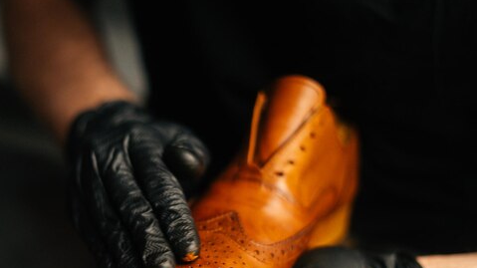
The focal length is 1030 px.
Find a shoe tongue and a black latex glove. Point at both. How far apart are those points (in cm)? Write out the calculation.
Shoe tongue: pixel (281, 115), depth ≈ 94.7 cm
Black latex glove: pixel (133, 191), depth ≈ 90.7 cm
Offset in the image plane ≈ 15.1 cm
Depth offset = 94.7 - 90.7 = 4.0 cm
Straight-line distance = √(offset in the image plane² + depth offset²) = √(15.1² + 4.0²) = 15.6 cm
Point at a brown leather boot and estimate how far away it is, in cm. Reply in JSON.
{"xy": [266, 205], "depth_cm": 90.8}
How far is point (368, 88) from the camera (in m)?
1.014
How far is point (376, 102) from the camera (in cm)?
102.5
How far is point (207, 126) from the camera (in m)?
1.144
